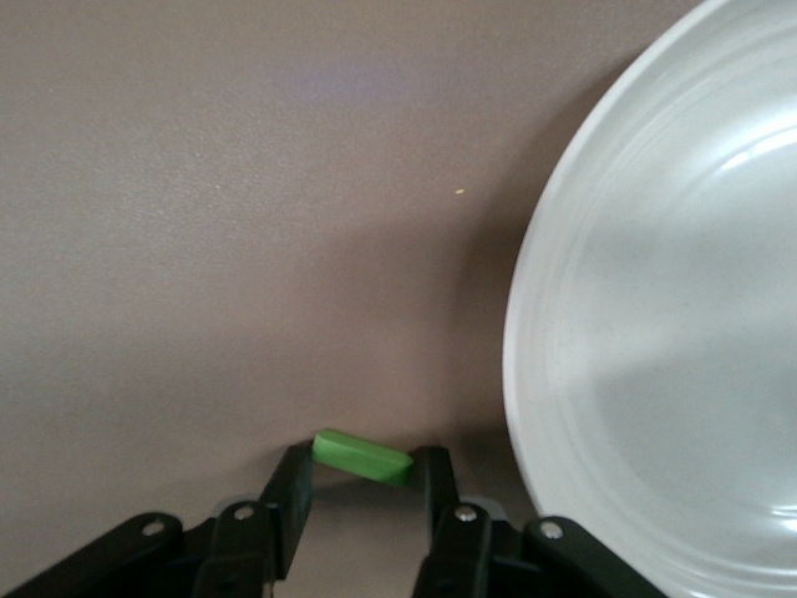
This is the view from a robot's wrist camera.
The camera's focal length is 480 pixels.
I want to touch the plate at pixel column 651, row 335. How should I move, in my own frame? 8.4 centimeters to the right, 5.2 centimeters up, 1.8 centimeters back
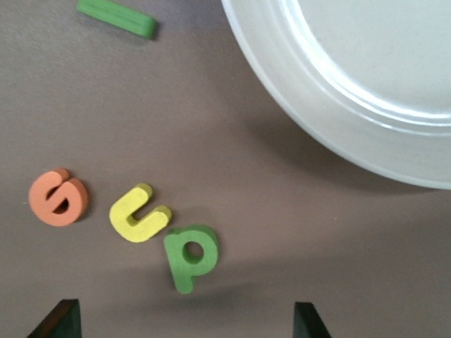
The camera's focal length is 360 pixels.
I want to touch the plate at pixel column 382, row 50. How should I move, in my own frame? 7.8 centimeters to the right, 11.3 centimeters up, 0.6 centimeters back
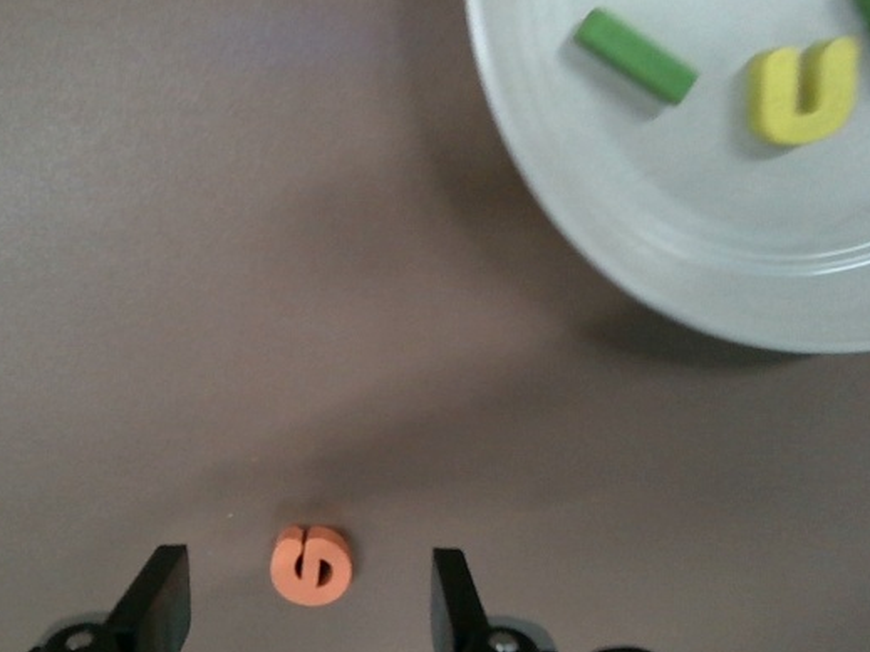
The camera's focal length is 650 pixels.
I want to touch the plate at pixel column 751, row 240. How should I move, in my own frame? 12.0 centimeters to the right, 8.6 centimeters up, 2.2 centimeters forward
